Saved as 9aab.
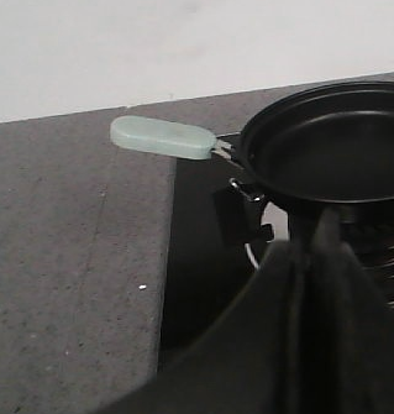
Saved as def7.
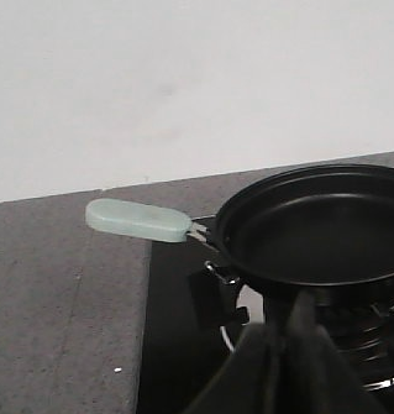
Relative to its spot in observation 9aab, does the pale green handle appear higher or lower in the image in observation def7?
lower
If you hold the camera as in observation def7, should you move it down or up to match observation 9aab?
down
